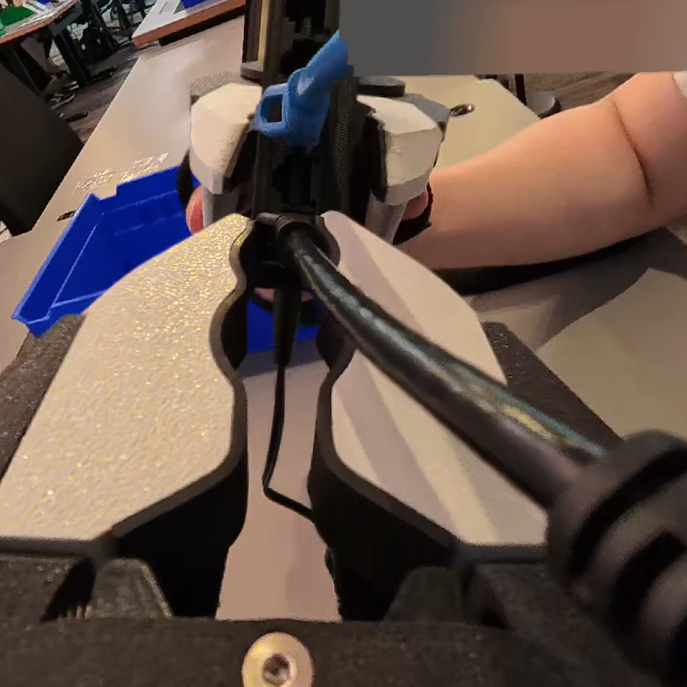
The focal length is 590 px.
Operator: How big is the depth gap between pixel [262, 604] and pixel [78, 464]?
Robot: ~10.6 inches
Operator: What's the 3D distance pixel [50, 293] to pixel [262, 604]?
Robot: ~12.3 inches
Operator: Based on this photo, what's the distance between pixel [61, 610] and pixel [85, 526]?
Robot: ~0.3 inches
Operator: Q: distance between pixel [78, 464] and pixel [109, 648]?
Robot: ~0.9 inches
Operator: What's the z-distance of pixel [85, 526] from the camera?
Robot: ~2.6 inches
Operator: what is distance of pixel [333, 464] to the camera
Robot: ~3.0 inches
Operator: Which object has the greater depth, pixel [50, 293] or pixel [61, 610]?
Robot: Pixel [50, 293]
